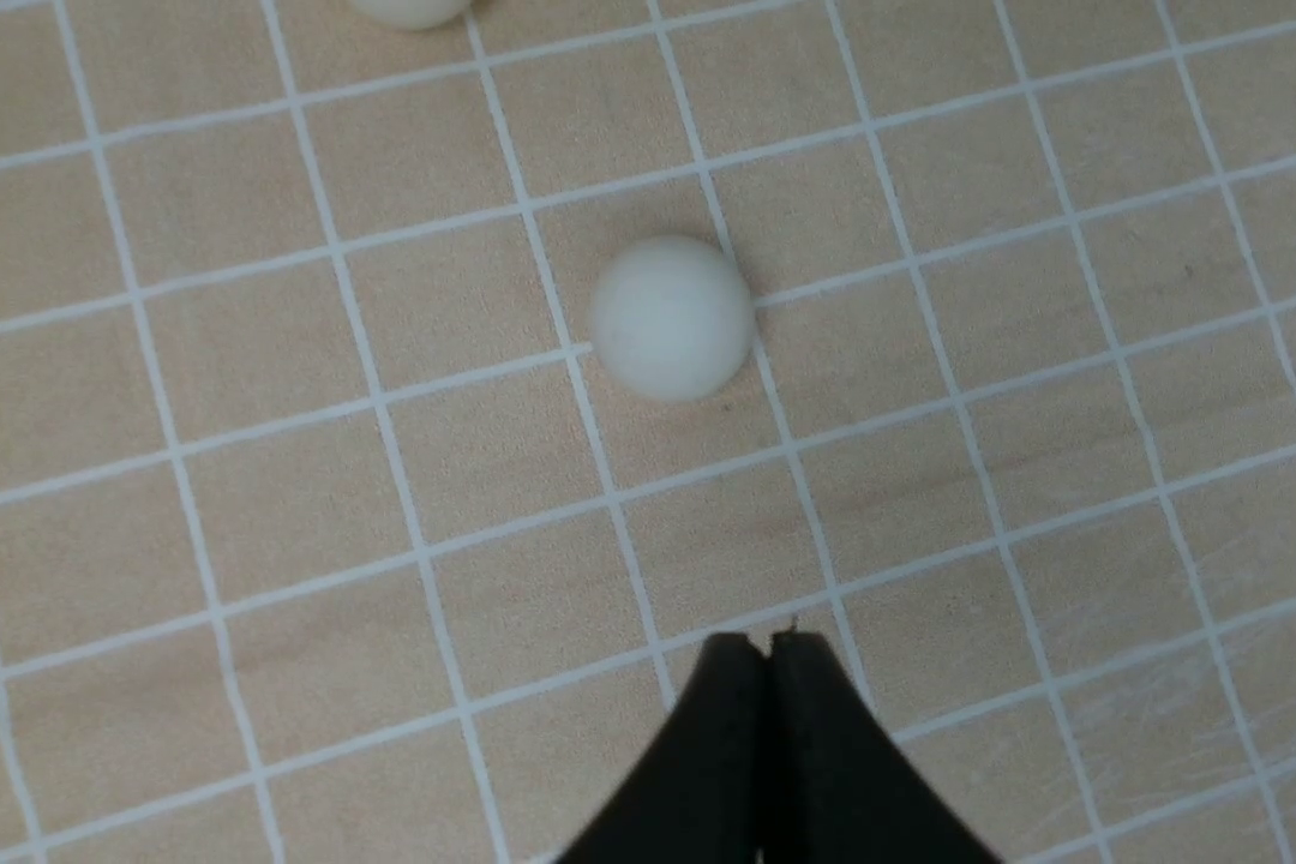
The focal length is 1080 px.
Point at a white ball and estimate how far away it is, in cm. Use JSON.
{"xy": [675, 325], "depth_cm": 24.7}
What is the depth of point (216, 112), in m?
0.27
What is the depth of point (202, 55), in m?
0.27
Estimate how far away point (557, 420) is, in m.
0.27
